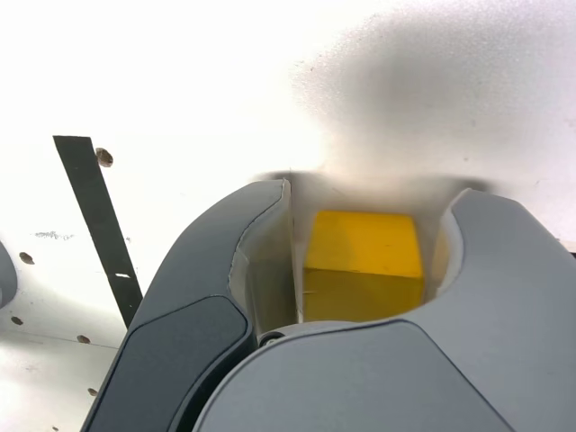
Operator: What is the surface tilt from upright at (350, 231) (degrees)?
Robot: 1
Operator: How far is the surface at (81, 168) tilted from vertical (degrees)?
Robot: 90
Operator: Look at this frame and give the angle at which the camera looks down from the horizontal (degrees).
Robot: 58
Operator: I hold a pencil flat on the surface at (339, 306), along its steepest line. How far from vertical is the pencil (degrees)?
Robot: 82
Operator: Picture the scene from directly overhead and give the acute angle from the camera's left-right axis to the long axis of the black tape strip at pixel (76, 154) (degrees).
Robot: 87
